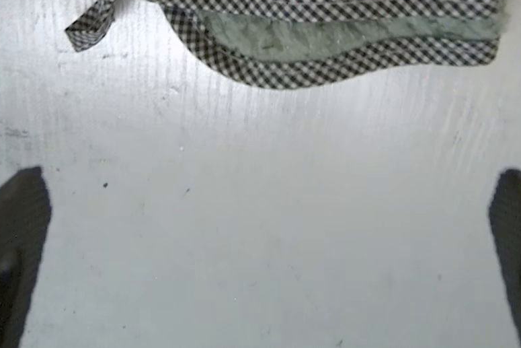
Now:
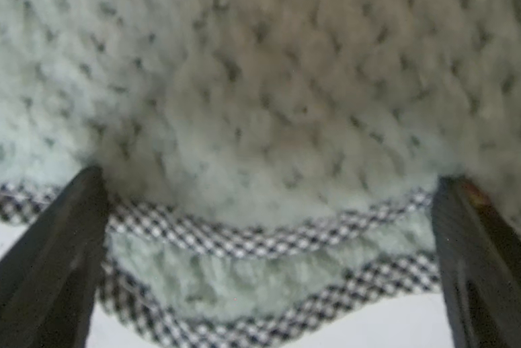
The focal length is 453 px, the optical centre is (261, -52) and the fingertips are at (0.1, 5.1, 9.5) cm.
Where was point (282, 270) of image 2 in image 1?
[325, 30]
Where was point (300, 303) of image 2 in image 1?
[336, 56]
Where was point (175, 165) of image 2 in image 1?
out of view
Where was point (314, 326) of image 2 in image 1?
[345, 75]
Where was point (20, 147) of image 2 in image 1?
out of view
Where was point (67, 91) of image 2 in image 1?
out of view
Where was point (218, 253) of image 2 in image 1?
[284, 18]
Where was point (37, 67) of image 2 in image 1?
out of view
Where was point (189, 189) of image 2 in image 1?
out of view
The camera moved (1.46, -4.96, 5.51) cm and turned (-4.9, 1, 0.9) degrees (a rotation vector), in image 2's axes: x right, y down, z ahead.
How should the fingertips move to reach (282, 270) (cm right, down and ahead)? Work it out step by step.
Same point in image 1: (325, 30)
Lens distortion: small
Without the rotation = (325, 30) rotated by (4.9, -1, -0.9) degrees = (317, -11)
Disparity in y = -11 - 270 = -281 px
Pixels from centre = -11 - (-52) = 41 px
Depth = (focal length · move down - pixels from centre · move ahead) / disparity = (453 · (-4.96) - 41 · 5.51) / (-281) = (-2246.88 - 225.91) / (-281) = -2472.79 / (-281) = 8.8 cm
Right of the camera ≈ 0.4 cm
Down from the camera ≈ 5.9 cm
Offset = (right, down, depth) - fingertips = (0.4, 5.9, 8.8) - (0.1, 5.1, 9.5) = (0.3, 0.8, -0.7) cm
Between the fingers? yes
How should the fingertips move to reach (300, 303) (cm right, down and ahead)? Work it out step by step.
Same point in image 1: (336, 56)
Lens distortion: small
Without the rotation = (336, 56) rotated by (4.9, -1, -0.9) degrees = (328, 14)
Disparity in y = 14 - 303 = -289 px
Pixels from centre = 14 - (-52) = 66 px
Depth = (focal length · move down - pixels from centre · move ahead) / disparity = (453 · (-4.96) - 66 · 5.51) / (-289) = (-2246.88 - 363.66) / (-289) = -2610.54 / (-289) = 9.0 cm
Right of the camera ≈ 0.8 cm
Down from the camera ≈ 6.6 cm
Offset = (right, down, depth) - fingertips = (0.8, 6.6, 9.0) - (0.1, 5.1, 9.5) = (0.7, 1.5, -0.5) cm
Between the fingers? maybe
